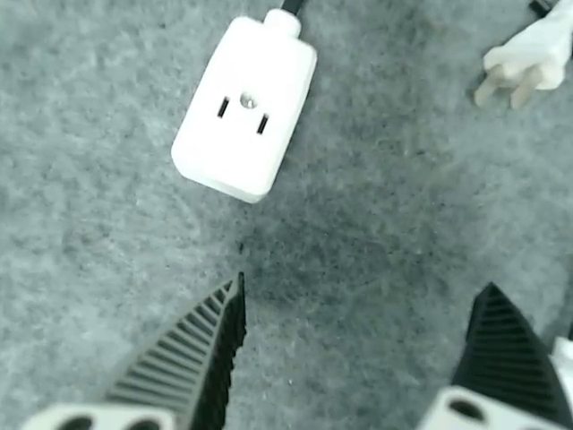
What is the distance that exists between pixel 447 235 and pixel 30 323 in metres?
0.142

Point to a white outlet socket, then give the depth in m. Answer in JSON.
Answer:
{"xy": [243, 107], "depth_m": 0.113}

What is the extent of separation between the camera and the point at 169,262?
0.134m

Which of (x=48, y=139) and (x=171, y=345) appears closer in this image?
(x=171, y=345)

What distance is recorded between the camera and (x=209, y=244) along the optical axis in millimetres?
135

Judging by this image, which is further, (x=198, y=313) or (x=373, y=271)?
(x=373, y=271)

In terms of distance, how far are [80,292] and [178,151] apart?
0.197 ft

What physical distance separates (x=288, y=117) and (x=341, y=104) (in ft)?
0.102

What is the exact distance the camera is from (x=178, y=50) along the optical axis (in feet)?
0.433

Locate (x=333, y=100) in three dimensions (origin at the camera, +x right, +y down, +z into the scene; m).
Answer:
(0.016, -0.039, 0.138)

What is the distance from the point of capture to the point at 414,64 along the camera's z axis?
5.53 inches

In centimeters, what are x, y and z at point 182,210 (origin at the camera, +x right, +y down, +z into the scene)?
(-3.4, -0.2, 13.3)

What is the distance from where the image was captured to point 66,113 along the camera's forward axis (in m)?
0.129

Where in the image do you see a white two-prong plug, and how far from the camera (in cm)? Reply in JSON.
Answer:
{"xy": [524, 63], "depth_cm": 13.2}

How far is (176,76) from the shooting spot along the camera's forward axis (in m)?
0.132

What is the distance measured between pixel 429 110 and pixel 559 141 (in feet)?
0.166

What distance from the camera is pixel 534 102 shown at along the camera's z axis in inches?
5.74

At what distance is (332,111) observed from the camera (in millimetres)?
138
